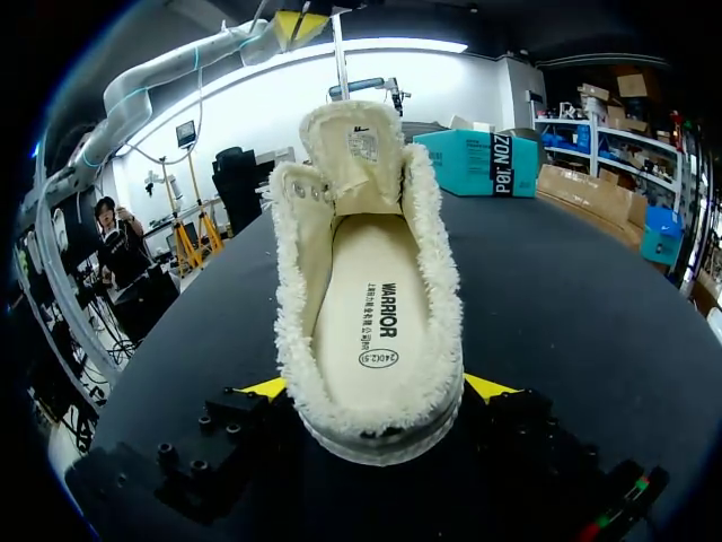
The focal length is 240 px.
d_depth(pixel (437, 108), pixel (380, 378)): 105.4 inches
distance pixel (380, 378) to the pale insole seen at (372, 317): 1.2 inches
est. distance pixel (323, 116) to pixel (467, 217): 11.3 inches
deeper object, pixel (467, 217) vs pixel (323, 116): pixel (467, 217)
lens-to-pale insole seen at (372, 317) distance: 4.1 inches
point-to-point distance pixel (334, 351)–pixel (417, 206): 2.8 inches
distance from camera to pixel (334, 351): 3.6 inches
